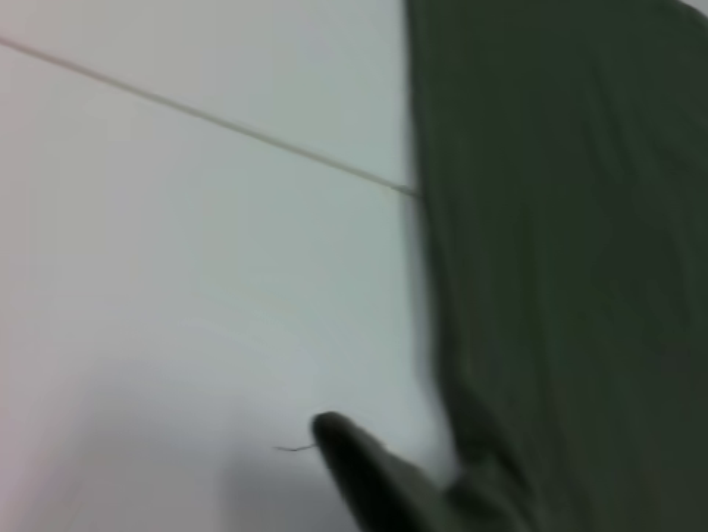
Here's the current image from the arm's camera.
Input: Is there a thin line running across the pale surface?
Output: Yes, a thin line crosses the pale surface.
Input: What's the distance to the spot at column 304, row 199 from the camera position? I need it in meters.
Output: 0.340 meters.
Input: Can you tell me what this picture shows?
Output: A blurry close-up shows dark green fabric lying on a pale, smooth surface with a thin line across it and a loose thread near the bottom.
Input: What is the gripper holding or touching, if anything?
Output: Can't tell; no gripper is clearly visible
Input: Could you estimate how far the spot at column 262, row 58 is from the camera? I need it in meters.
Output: 0.378 meters.
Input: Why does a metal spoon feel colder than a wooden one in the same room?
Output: Metal conducts heat away from your hand faster than wood does.
